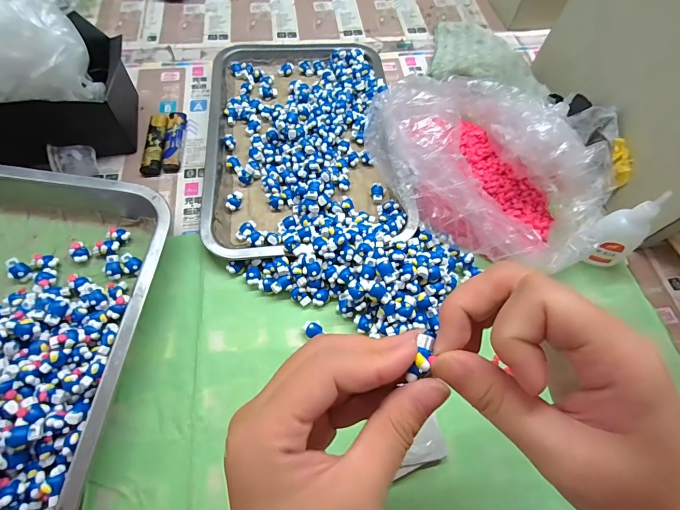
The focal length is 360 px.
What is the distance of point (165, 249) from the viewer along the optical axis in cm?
34.4

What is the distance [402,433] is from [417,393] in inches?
0.66

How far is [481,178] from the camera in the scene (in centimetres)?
37.4

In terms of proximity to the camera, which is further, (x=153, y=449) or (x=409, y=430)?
(x=153, y=449)

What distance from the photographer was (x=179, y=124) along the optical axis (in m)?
0.408

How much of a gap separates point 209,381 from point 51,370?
0.113 meters

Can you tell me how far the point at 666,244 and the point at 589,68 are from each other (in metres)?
0.228

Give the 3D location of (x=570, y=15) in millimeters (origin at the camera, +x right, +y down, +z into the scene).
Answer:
(280, -291, 434)

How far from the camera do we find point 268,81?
0.449 m

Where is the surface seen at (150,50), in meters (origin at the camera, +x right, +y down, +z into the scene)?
(-0.253, -0.273, 0.476)

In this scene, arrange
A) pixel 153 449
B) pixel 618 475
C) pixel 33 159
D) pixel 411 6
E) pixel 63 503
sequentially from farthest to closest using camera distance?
pixel 411 6, pixel 33 159, pixel 153 449, pixel 63 503, pixel 618 475

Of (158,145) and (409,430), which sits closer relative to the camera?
(409,430)

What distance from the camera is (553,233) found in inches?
13.78

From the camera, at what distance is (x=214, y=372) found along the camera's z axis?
11.50 inches

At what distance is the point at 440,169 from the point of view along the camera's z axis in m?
0.325

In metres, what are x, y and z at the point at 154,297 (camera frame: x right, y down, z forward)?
(-0.166, 0.038, 0.319)

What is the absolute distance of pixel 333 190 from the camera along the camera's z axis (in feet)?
1.232

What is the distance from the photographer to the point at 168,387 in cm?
28.7

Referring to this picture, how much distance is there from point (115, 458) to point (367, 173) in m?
0.340

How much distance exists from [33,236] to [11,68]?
0.143 metres

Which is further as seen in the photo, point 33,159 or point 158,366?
point 33,159

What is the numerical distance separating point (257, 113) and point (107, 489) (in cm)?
38.1

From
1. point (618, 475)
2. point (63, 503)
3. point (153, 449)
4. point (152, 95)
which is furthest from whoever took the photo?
point (152, 95)
